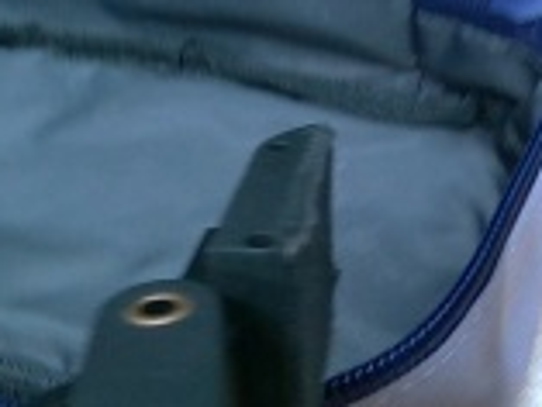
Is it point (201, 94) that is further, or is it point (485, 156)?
point (201, 94)

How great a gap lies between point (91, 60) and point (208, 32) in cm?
3.7

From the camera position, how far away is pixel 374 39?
171mm

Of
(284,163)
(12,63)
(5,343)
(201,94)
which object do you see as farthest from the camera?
(12,63)

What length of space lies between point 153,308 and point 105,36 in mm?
147

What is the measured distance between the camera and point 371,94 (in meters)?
0.177

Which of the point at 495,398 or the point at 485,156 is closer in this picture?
the point at 495,398

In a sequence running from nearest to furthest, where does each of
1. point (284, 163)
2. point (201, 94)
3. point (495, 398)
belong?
point (284, 163) → point (495, 398) → point (201, 94)

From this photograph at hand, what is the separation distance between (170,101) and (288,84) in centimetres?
3.2

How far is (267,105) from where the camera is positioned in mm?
189

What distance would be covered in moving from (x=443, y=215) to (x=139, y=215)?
0.228 feet

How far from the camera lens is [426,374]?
0.088m

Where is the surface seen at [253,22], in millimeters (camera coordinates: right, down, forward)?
(-4, -45, 186)

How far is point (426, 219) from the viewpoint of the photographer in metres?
0.159

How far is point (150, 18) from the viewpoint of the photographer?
7.93 inches

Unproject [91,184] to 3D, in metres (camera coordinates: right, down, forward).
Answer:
(-0.042, -0.005, 0.188)

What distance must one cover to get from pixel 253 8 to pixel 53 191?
6.5 cm

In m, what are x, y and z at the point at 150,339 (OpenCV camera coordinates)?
(-0.011, 0.012, 0.071)

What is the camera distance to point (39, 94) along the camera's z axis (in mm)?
210

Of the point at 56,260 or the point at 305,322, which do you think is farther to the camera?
the point at 56,260

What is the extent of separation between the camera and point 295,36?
7.19 inches

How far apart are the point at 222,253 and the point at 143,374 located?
1.5 centimetres

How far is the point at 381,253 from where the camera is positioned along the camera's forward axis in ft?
0.513
